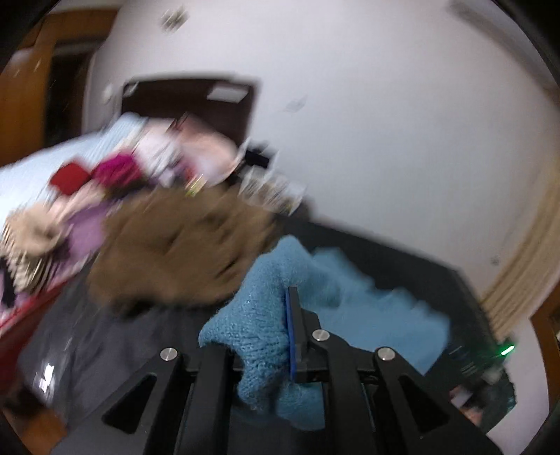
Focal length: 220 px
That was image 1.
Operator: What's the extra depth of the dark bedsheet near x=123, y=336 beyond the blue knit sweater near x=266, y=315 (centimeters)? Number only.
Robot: 12
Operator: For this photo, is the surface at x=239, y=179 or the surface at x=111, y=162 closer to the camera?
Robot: surface at x=111, y=162
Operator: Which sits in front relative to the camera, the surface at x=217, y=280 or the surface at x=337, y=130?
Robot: surface at x=217, y=280
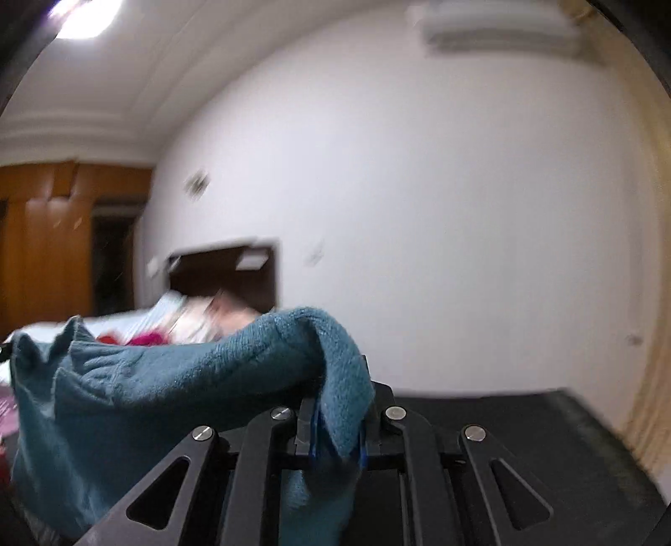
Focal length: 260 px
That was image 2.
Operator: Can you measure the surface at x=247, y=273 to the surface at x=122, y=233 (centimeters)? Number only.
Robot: 335
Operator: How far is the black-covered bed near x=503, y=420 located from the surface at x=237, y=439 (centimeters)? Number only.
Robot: 53
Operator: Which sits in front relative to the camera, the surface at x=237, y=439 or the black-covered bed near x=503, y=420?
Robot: surface at x=237, y=439
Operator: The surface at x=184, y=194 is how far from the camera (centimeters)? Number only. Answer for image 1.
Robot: 34
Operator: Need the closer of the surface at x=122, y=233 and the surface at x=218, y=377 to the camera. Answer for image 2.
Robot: surface at x=218, y=377
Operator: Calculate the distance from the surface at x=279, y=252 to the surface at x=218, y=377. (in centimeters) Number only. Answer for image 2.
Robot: 136
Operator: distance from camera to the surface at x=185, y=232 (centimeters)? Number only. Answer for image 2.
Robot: 202
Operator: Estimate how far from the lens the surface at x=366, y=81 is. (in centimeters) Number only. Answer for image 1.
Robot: 82
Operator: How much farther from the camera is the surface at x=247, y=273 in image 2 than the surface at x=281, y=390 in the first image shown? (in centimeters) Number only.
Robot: 143
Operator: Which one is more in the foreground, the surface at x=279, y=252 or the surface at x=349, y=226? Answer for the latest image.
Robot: surface at x=349, y=226
